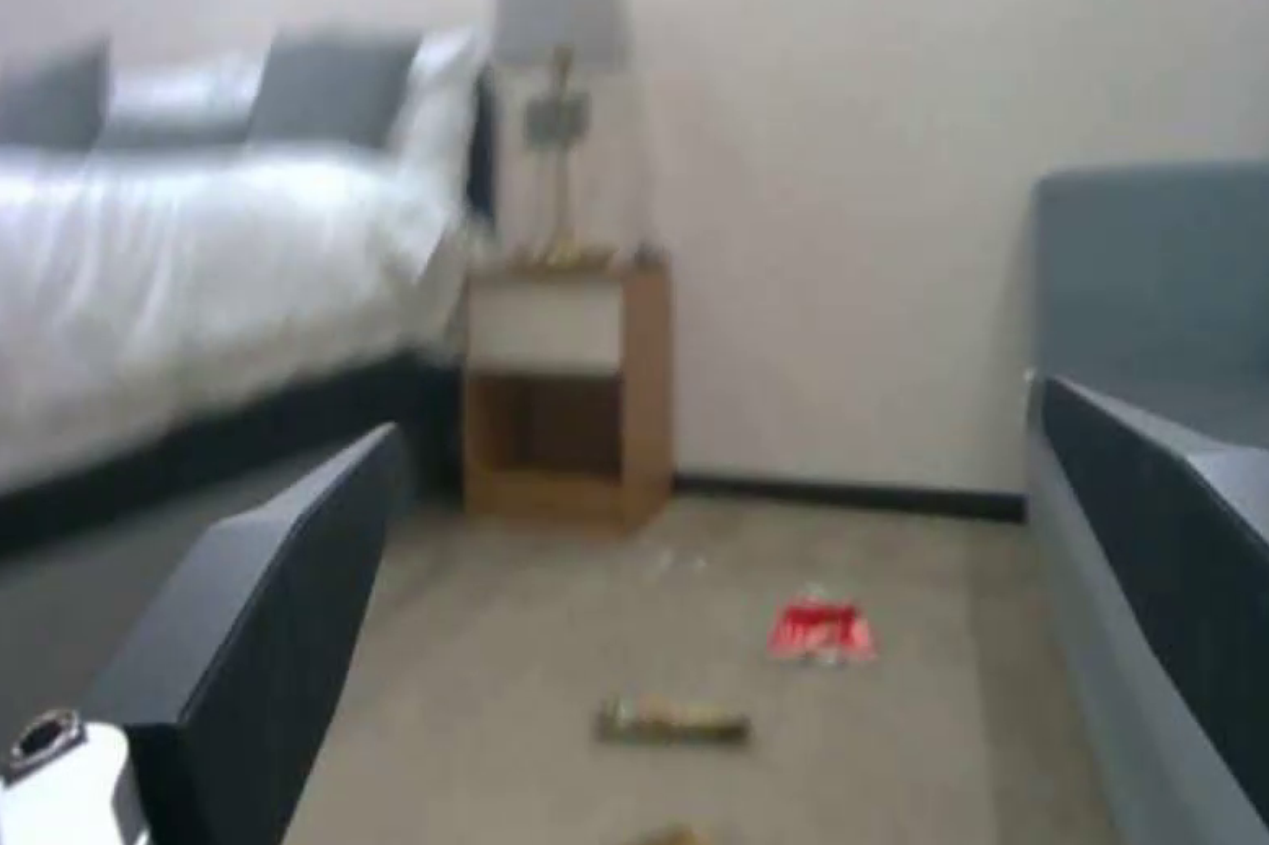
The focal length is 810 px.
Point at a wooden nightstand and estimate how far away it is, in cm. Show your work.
Location: (566, 431)
Endpoints: (465, 399), (670, 396)
Apparent size = √((670 - 465)² + (399 - 396)²) = 205 px
Real size ≈ 47.8 cm
Distance from the camera = focal length × real size / apparent size = 810 × 47.8 / 205 = 188.9 cm
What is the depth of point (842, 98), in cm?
183.8
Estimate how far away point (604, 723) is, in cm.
105.1
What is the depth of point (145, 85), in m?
2.213
